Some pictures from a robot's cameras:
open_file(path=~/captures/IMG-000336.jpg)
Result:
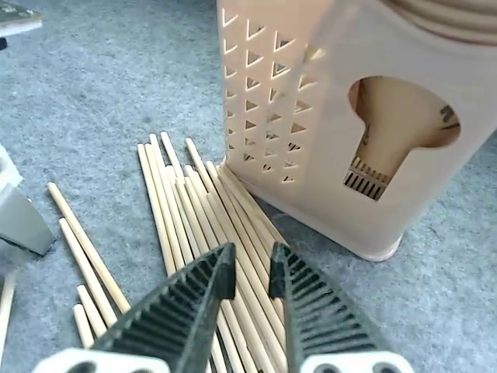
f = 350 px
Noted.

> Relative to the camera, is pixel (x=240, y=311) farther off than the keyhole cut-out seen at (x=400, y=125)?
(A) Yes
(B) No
A
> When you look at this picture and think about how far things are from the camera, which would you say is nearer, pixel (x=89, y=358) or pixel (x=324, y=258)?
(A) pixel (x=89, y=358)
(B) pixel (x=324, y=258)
A
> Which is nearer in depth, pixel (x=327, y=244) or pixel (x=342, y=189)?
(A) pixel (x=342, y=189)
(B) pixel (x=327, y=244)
A
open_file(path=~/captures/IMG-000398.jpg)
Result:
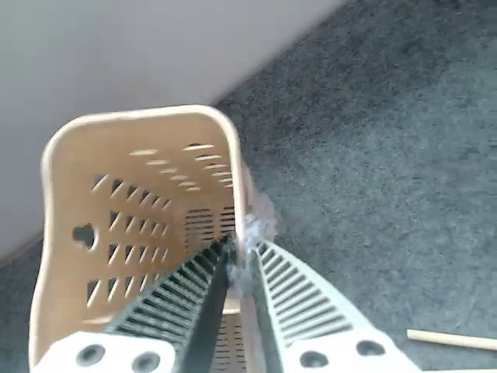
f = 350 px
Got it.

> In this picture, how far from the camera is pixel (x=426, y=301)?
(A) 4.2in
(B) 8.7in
B
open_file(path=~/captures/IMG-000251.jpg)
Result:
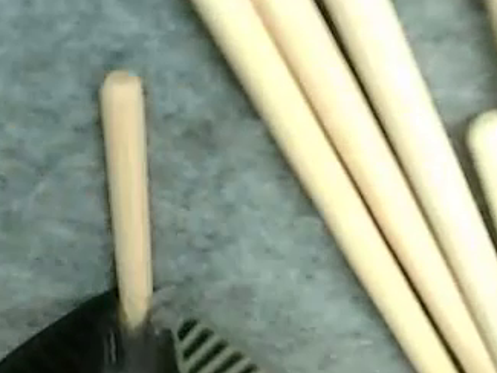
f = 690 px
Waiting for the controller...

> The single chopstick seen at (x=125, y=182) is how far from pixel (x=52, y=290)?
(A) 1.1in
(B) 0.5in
A
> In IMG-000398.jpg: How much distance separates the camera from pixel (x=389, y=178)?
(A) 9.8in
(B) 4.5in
A
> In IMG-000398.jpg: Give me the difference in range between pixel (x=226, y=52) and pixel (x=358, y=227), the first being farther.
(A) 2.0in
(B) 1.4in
A
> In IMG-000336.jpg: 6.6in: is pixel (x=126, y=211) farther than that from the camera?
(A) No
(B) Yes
B
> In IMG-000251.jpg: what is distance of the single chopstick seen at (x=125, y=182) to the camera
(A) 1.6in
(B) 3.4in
B
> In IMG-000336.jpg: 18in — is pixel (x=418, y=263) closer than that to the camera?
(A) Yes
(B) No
A
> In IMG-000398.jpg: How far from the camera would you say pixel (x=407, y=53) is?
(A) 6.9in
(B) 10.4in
B
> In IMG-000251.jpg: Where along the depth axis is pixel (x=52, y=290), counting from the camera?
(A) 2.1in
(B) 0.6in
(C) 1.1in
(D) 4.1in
D
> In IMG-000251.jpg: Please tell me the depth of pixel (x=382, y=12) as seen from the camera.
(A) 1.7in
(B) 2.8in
B
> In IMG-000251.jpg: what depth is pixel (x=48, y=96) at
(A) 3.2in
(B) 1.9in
A
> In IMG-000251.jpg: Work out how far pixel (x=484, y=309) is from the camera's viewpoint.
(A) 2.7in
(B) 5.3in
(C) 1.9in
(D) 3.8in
D
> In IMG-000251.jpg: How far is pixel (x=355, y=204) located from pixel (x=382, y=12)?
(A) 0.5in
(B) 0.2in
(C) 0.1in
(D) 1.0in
D
